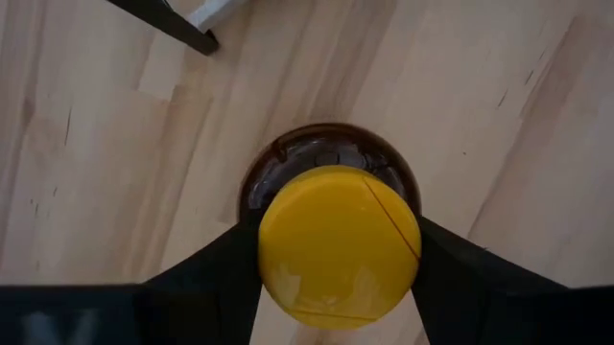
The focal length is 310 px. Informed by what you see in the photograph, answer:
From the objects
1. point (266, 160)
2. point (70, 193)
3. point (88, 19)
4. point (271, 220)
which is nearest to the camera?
point (271, 220)

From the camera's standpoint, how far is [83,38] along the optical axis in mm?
195

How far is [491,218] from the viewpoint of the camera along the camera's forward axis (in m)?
0.223

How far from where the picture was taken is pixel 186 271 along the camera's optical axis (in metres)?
0.064

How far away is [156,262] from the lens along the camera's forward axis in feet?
0.739

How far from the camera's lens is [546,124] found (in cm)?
21.0

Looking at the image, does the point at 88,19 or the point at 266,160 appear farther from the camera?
the point at 88,19

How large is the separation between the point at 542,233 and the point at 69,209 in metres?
0.341

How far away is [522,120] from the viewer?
0.687ft

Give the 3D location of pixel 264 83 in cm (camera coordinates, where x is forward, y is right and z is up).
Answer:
(20.2, -2.9, 5.9)

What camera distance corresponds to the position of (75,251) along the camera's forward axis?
223mm

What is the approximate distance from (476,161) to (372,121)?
0.257ft

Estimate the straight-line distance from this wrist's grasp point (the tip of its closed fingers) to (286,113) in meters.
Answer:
0.116

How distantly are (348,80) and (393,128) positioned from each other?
0.044 metres

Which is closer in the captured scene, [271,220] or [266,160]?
[271,220]

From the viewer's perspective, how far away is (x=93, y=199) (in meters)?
0.215

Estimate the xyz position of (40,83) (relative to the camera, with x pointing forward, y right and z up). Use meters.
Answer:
(0.199, -0.174, 0.059)

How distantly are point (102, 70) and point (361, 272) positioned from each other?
0.210 metres

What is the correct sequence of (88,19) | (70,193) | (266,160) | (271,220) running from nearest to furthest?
1. (271,220)
2. (266,160)
3. (88,19)
4. (70,193)

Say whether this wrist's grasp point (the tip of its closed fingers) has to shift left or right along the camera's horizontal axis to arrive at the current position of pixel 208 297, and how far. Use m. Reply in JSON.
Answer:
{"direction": "left", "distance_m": 0.028}

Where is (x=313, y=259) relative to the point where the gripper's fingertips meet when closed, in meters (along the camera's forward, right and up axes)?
(-0.029, -0.009, -0.003)

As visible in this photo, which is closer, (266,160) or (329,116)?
(266,160)

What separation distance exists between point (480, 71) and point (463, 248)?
0.169 m

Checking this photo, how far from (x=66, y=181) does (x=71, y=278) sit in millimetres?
74

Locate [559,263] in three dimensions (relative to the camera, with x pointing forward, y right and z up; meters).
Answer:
(0.231, 0.188, -0.066)

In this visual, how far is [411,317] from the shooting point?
238 millimetres

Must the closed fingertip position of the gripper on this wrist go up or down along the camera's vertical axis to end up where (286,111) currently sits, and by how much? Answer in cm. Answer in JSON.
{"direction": "up", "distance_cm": 6.1}
